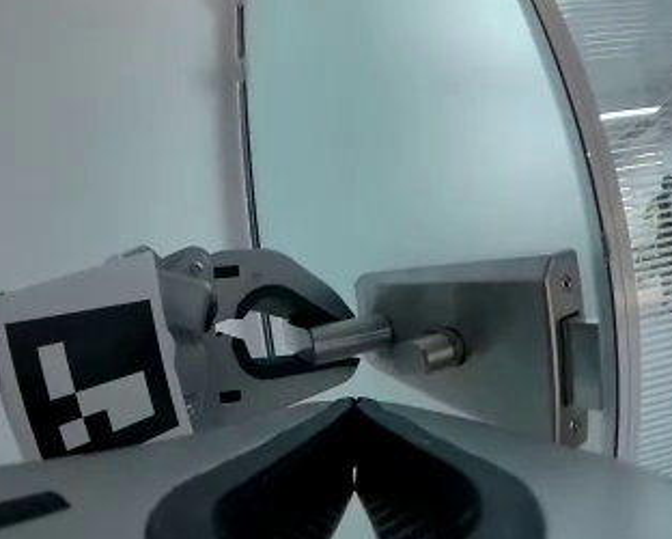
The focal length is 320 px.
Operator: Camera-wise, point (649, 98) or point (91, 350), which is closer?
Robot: Point (91, 350)
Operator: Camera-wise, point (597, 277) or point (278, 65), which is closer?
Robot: Point (597, 277)
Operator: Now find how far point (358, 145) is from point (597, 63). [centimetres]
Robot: Approximately 68 cm
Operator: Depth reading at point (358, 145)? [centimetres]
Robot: Approximately 83 cm
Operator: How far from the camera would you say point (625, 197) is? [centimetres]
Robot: Approximately 59 cm
